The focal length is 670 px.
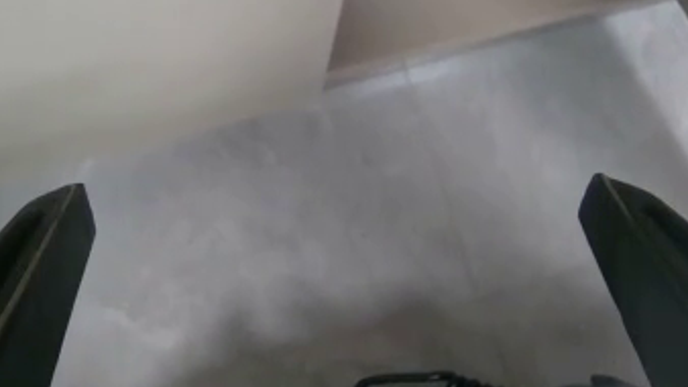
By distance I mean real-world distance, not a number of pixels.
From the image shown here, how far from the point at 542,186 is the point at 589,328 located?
163mm

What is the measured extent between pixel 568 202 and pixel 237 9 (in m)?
0.481

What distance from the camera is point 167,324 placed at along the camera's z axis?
2.213 ft

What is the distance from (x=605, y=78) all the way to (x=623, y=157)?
0.097m

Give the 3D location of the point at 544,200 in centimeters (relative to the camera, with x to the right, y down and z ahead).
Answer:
(22.1, 0.9, 75.9)

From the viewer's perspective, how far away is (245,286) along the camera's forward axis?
695 mm

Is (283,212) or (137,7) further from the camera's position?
(283,212)

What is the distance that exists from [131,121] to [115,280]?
20.3 cm

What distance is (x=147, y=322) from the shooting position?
0.672m

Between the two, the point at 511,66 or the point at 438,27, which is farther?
the point at 511,66

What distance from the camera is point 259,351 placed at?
0.682m

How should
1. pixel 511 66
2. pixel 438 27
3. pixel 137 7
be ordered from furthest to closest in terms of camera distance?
1. pixel 511 66
2. pixel 438 27
3. pixel 137 7

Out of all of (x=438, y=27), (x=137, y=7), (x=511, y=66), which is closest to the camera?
(x=137, y=7)

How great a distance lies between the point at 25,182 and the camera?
0.676m

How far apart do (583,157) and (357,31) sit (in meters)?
0.312

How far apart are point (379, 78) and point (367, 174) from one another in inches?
4.52

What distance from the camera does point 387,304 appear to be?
710 mm

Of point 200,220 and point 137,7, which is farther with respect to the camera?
point 200,220

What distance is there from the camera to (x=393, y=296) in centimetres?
71.3

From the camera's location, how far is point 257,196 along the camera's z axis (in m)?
0.719

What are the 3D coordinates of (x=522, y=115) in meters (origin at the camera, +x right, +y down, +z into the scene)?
(0.201, -0.088, 0.781)

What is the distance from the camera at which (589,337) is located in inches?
28.72

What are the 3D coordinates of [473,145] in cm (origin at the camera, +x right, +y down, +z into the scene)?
(14.3, -5.3, 76.5)
